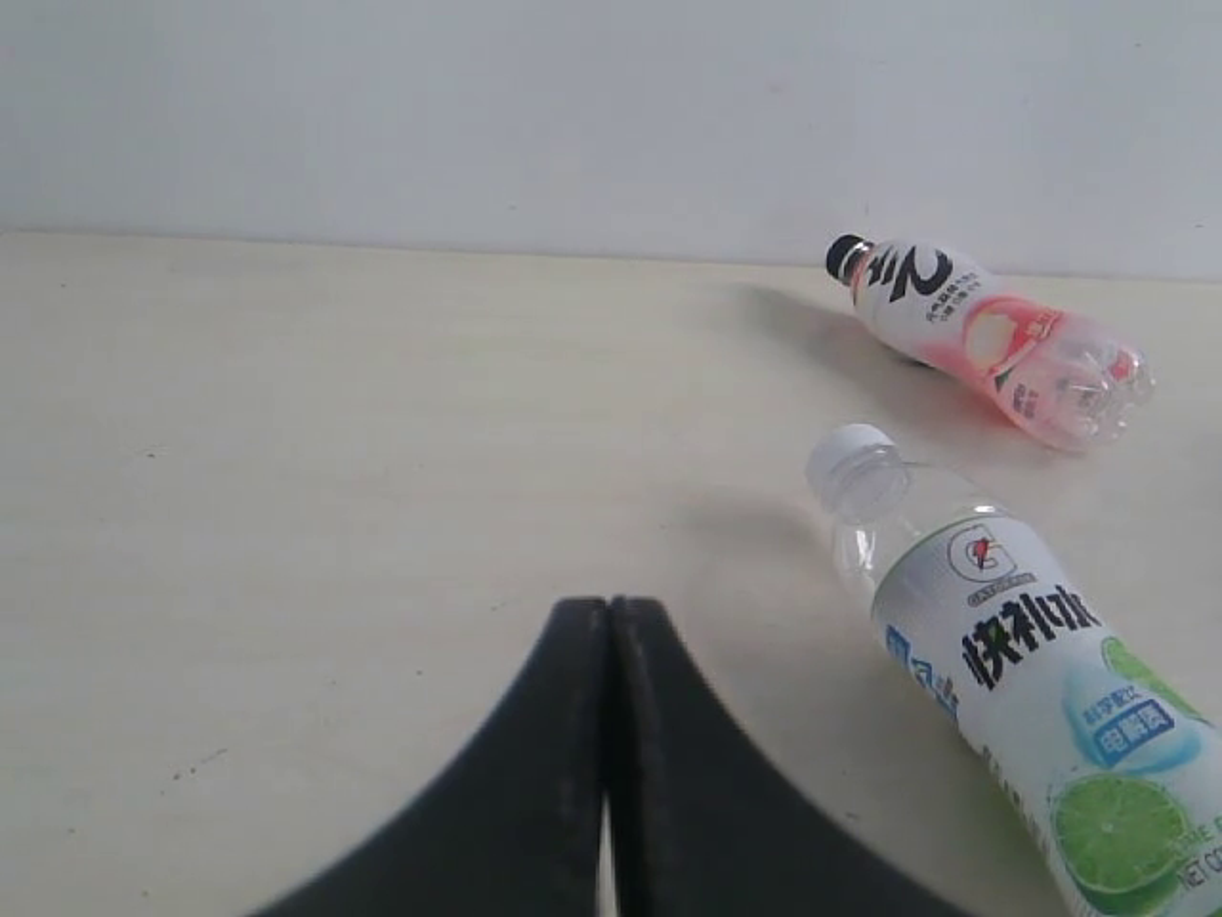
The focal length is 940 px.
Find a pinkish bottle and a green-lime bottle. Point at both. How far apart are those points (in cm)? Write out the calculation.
Pinkish bottle: pixel (984, 342), depth: about 50.9 cm
Green-lime bottle: pixel (1012, 669), depth: about 27.1 cm
Offset across the image: about 14.2 cm
Depth offset = 50.9 - 27.1 = 23.8 cm
Total distance = sqrt(offset across the image^2 + depth offset^2) = sqrt(14.2^2 + 23.8^2) = 27.7 cm
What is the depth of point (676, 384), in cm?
53.0
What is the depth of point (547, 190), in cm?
64.7
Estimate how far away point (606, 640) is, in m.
0.102
